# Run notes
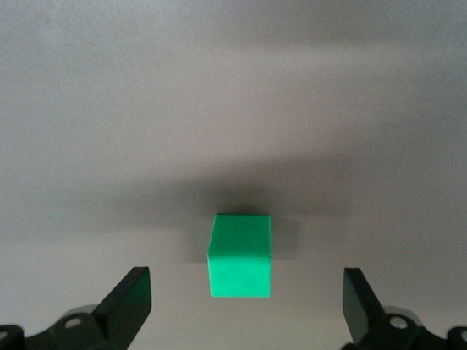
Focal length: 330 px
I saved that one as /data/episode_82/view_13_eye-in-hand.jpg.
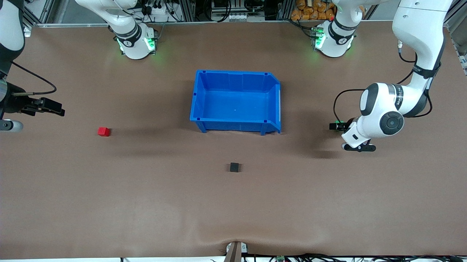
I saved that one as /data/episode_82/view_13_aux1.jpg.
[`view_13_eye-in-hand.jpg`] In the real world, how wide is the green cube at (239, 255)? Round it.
3 cm
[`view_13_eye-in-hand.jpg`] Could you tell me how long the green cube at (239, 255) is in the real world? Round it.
5 cm
